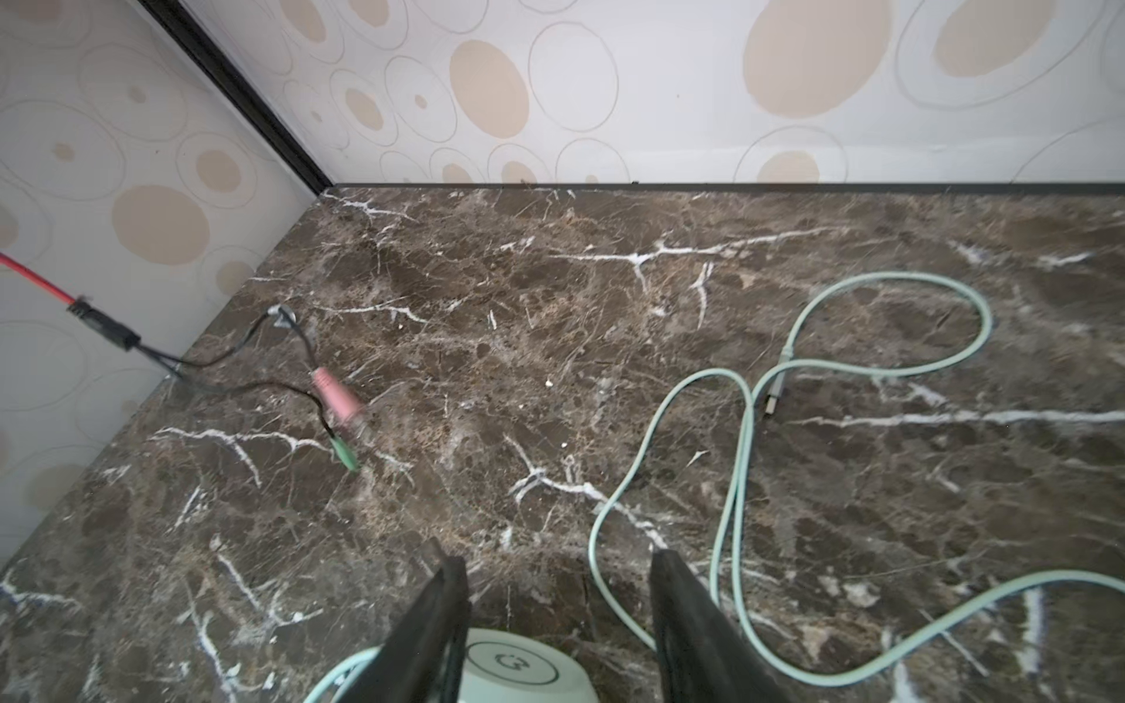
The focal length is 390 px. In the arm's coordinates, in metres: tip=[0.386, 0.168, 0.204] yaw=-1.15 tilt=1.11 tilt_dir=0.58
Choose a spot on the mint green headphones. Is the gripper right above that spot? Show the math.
Mint green headphones: pixel (518, 662)
Spot straight below the gripper: (651, 616)
Offset right in the image: about -0.067 m
Offset up in the image: about -0.020 m
Image right, in the arm's axes = (cos(yaw), sin(yaw)) = (cos(-1.15), sin(-1.15)) = (0.408, -0.913)
Image up, in the arm's axes = (-sin(yaw), cos(yaw)) = (0.913, 0.408)
Move = offset right * image right + offset up * image up = -0.067 * (0.408, -0.913) + (-0.020) * (0.913, 0.408) = (-0.046, 0.053) m
New position = tip + move = (0.386, 0.168) + (-0.046, 0.053) = (0.340, 0.221) m
Length of the move = sqrt((-0.046)^2 + 0.053^2) = 0.070 m
Lined up (within 0.02 m)? 0.070 >= 0.02, so no
